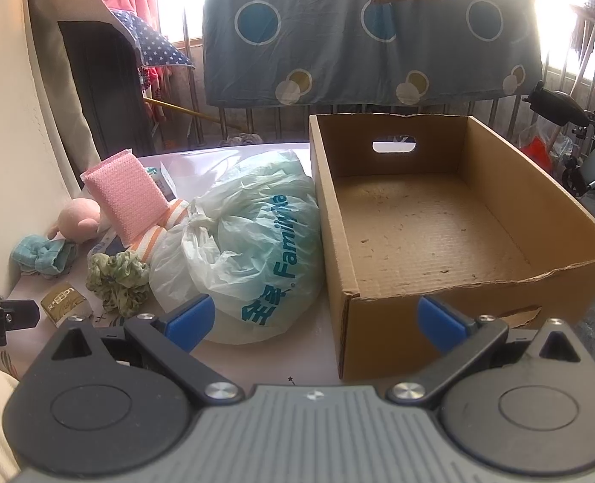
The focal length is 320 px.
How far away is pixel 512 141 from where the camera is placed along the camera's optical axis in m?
1.472

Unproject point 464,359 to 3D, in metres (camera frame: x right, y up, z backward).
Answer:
(0.040, -0.029, -0.066)

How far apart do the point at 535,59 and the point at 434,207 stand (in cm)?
149.6

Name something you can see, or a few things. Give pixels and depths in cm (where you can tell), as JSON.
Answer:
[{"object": "cardboard box", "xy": [472, 312]}, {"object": "knotted Family Mart plastic bag", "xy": [246, 257], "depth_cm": 31.1}]

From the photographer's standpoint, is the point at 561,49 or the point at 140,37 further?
the point at 561,49

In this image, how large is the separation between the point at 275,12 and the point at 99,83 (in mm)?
887

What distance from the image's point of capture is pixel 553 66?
44.62 inches

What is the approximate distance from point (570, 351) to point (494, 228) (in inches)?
16.24

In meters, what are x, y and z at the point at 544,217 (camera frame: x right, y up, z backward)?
(0.314, 0.026, -0.317)

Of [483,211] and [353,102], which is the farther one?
[353,102]

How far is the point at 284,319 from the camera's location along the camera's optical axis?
29.7 cm

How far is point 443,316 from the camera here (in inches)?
3.92

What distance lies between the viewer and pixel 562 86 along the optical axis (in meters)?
1.177

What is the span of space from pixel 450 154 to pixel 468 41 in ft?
3.707

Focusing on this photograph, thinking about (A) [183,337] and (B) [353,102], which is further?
(B) [353,102]

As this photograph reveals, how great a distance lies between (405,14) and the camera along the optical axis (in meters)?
1.100

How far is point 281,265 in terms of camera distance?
30.2 cm

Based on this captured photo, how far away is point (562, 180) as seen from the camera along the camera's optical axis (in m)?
1.221
